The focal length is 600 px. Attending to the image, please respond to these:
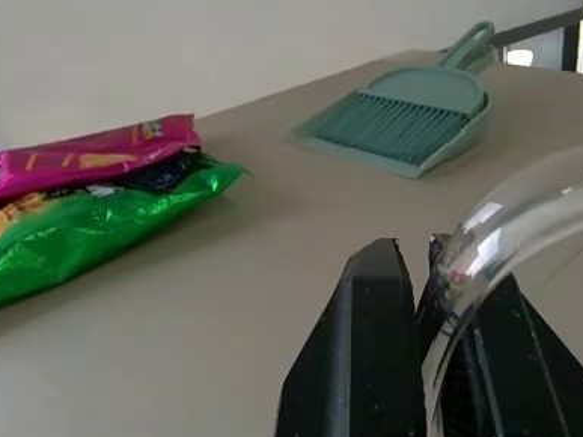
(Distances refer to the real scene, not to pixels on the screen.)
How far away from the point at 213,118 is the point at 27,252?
307mm

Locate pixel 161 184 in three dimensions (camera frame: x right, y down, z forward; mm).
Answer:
(-83, -22, 397)

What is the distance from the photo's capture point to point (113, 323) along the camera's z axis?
1.028 ft

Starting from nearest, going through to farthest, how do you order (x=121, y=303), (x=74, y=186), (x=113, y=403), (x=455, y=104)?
(x=113, y=403) → (x=121, y=303) → (x=74, y=186) → (x=455, y=104)

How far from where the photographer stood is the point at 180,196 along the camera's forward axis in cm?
38.5

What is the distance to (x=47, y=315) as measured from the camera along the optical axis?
1.075ft

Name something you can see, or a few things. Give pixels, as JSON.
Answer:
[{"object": "glass handle", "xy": [470, 240]}]

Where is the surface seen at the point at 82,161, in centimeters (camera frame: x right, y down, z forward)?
(-13.9, -3.8, 41.2)

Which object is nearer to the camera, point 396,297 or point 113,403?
point 396,297

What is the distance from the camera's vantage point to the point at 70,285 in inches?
13.87

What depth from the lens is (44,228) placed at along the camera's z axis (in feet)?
1.143

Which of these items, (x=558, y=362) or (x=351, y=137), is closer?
(x=558, y=362)

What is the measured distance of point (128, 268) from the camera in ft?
1.181

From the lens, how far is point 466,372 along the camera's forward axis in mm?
66

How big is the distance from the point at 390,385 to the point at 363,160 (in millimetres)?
411

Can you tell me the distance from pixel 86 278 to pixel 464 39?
1.281ft

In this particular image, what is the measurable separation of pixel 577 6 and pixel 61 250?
1284 mm

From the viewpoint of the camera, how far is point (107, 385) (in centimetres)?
27.1
